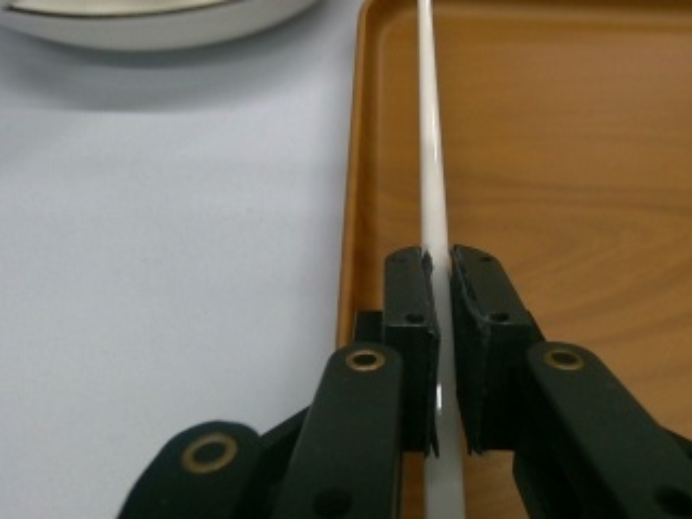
Which of the point at 325,195 and the point at 236,411 is at the greater distance from the camera? Answer in a sentence. The point at 325,195 is the more distant one.
From where the camera sits, does the point at 117,65 lie nearer than the chopstick at 429,163? No
Distance between the point at 117,65 and the chopstick at 429,163 please
Give it in cm. Answer in a sentence. My estimate is 13.1 cm.
what depth is the point at 664,225 at
Give it in cm. Tell me briefly. Around 13.7 cm.
Distance between the point at 392,33 and the point at 353,52 please
Give it in cm. Answer in a sentence. That's roughly 1.8 cm.
